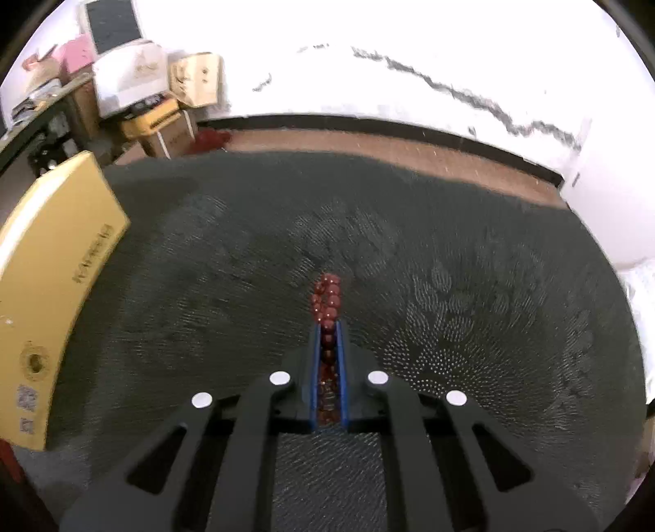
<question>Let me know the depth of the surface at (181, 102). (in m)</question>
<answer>Approx. 0.987 meters.</answer>
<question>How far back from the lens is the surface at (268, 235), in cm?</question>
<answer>Approx. 20.8 centimeters.</answer>
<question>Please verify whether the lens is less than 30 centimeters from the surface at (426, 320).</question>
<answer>Yes.</answer>
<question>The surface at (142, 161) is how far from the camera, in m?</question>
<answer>Approx. 0.333 meters.</answer>
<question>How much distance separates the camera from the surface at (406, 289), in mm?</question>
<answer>Approx. 176 millimeters.</answer>
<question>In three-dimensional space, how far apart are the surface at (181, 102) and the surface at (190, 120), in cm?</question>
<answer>Approx. 13.8 centimeters.</answer>
